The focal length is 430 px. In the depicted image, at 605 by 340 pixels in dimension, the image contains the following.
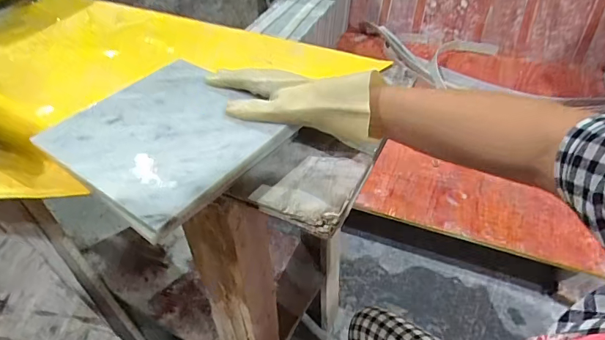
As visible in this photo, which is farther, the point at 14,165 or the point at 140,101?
the point at 14,165

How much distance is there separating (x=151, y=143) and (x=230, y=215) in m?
0.109

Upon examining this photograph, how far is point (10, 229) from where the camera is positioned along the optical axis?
627 millimetres

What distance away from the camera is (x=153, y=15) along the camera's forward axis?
69.4 cm

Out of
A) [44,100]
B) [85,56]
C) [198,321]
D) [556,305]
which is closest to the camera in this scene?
[44,100]

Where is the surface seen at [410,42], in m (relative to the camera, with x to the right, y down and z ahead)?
(0.482, -0.570, 1.908)

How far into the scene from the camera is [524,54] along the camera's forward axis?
1.769 meters

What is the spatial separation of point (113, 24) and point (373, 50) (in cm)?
141.3

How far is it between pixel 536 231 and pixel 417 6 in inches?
58.93

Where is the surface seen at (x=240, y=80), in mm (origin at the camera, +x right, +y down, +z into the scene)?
(-68, -99, 472)

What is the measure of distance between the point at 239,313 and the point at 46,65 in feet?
1.469

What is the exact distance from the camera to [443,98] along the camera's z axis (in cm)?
156.8

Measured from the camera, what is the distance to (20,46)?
644 millimetres

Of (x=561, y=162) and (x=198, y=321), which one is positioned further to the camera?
(x=198, y=321)

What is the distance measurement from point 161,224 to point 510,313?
1126 millimetres

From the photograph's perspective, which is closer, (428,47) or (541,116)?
(541,116)

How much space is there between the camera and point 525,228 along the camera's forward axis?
1072mm

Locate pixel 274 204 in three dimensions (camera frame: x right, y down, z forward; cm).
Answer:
(-2.8, 3.4, 41.9)

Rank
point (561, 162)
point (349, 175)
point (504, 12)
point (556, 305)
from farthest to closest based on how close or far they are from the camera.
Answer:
point (504, 12) → point (556, 305) → point (349, 175) → point (561, 162)

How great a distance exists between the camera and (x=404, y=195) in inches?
48.06

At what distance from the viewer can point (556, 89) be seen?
169.4cm

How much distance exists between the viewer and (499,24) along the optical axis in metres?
1.831

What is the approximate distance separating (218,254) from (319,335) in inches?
27.23
